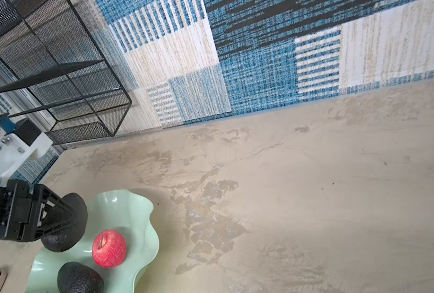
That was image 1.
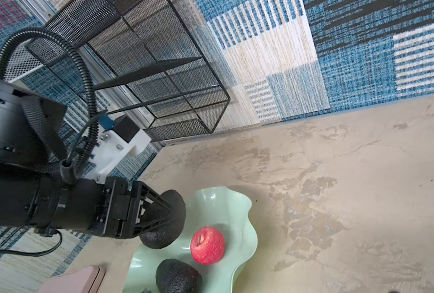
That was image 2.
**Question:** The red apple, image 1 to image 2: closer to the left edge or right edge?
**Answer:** right edge

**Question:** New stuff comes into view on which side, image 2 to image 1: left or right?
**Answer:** right

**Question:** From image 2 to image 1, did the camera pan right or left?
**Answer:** right

